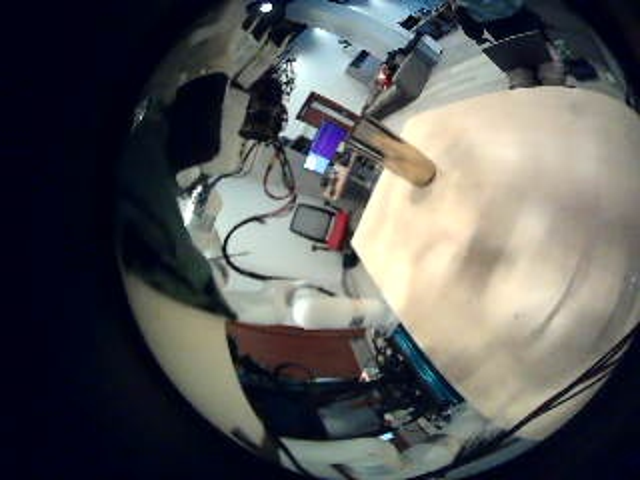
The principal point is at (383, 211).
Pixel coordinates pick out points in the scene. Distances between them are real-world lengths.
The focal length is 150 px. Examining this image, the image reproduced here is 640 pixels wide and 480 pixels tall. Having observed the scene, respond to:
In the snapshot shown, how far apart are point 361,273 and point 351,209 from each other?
1.038 meters

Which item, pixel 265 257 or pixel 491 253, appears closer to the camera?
pixel 491 253

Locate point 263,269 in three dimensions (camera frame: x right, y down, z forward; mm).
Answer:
(-1487, 703, 1436)

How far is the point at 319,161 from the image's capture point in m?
1.852

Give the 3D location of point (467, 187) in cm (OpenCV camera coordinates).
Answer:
(21.2, -6.3, 35.5)

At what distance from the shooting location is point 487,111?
1.141 ft

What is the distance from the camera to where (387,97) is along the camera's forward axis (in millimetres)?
2467

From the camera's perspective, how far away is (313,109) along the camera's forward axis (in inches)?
116.85

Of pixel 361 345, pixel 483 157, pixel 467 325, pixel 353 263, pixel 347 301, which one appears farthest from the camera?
pixel 353 263

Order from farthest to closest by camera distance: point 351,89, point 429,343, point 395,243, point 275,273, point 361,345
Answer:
point 351,89 > point 275,273 > point 361,345 > point 395,243 > point 429,343

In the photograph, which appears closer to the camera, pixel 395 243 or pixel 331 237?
pixel 395 243

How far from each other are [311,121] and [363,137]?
375.2 centimetres

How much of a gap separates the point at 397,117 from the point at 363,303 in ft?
10.545

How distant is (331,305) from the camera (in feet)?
1.139

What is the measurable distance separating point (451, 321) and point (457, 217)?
0.246 metres

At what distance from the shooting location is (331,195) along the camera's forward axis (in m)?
1.425

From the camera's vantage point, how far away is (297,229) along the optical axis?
166.7 cm

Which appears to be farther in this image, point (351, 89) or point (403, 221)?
point (351, 89)

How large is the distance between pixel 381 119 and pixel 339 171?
2.564 metres

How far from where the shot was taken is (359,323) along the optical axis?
37.5cm

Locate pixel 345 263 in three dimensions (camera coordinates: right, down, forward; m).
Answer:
(-0.586, 0.759, 2.100)

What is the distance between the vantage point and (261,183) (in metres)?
1.851

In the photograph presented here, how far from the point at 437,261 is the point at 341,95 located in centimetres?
439.7
